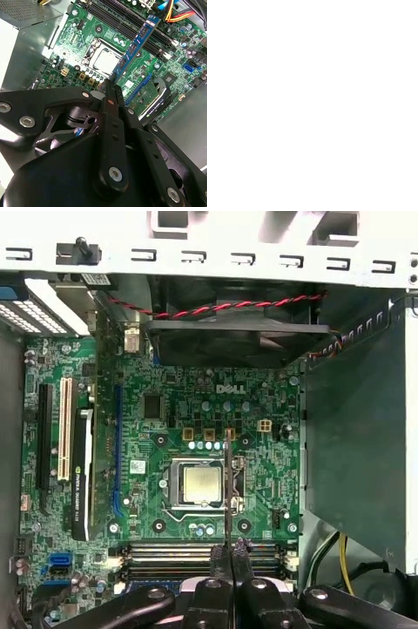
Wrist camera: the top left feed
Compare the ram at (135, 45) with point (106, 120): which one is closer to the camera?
The nearer one is point (106, 120).
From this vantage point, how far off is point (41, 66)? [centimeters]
Around 30.4 cm.
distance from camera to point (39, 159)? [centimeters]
The depth is 6.4 cm.
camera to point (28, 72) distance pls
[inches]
Maybe 9.6 in.
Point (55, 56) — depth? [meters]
Its depth is about 0.291 m.
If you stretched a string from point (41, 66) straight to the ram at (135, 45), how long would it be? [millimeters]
Close to 195 mm.
